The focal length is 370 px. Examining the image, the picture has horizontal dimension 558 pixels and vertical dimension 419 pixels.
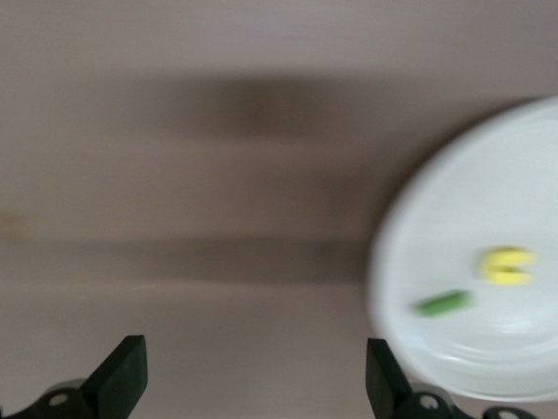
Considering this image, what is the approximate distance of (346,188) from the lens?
8.67 inches

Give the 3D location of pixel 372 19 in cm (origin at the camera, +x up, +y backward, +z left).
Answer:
(9.6, -18.7, -4.7)

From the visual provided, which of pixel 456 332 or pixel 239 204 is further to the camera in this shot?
pixel 456 332

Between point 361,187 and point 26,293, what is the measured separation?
0.235 meters

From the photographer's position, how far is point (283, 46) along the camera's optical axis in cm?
19.3

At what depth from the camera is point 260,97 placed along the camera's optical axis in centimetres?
20.3

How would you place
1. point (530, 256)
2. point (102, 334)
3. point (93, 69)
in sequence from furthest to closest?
1. point (102, 334)
2. point (530, 256)
3. point (93, 69)

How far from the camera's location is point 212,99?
0.670ft

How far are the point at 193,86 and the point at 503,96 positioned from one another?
167mm

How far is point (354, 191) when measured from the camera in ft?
0.723

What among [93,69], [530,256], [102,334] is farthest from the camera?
[102,334]

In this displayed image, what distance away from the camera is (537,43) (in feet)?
0.615

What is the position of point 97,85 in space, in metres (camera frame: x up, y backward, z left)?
(0.068, -0.203, 0.099)

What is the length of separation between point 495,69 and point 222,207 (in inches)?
6.61

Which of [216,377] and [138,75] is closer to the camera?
[138,75]

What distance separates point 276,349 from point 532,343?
175mm

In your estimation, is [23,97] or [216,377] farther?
[216,377]

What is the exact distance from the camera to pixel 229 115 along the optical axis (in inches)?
8.15

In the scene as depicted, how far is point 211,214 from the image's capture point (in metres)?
0.230

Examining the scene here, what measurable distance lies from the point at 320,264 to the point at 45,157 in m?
0.178

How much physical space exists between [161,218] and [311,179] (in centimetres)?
9.5

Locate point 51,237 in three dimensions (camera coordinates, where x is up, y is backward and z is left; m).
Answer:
(-0.018, -0.239, 0.146)

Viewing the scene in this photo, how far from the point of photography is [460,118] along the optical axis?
0.202 metres
